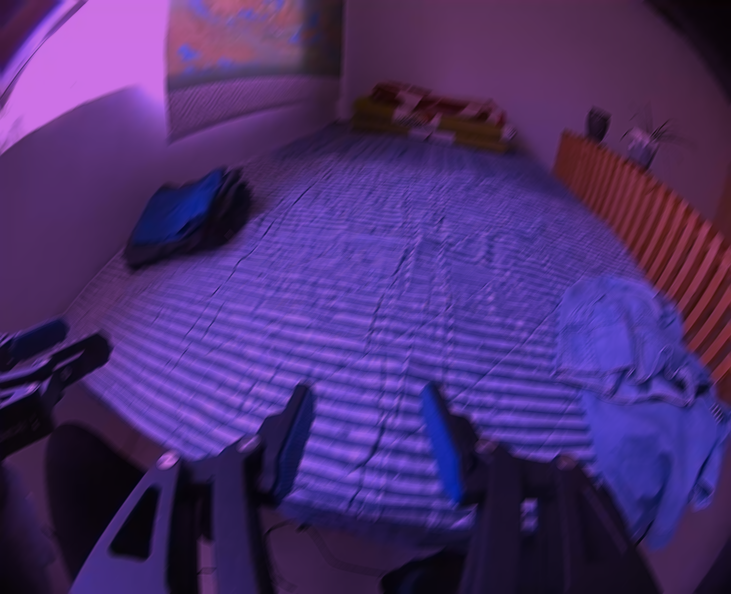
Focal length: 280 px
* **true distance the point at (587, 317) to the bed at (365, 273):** 35 cm
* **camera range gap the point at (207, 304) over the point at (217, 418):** 12 cm
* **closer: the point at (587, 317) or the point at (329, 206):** The point at (587, 317)
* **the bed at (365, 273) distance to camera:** 43 cm
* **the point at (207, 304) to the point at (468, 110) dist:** 149 cm
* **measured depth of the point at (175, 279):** 42 cm
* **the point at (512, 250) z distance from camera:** 48 cm
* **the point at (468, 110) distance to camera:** 110 cm
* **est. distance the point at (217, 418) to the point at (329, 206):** 49 cm
